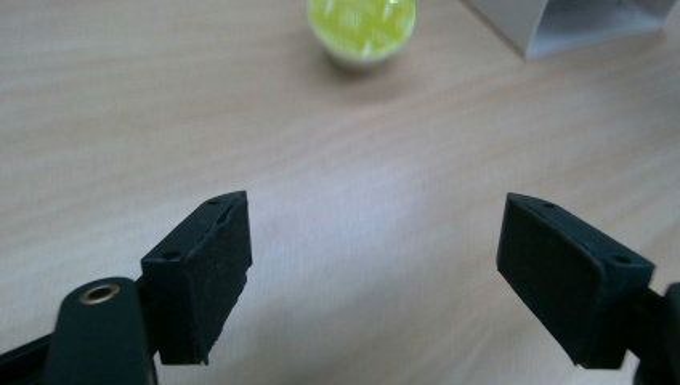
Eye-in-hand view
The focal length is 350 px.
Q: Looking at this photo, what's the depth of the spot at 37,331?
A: approx. 11.0 cm
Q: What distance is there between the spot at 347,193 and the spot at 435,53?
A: approx. 11.9 cm
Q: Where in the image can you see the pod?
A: 361,28
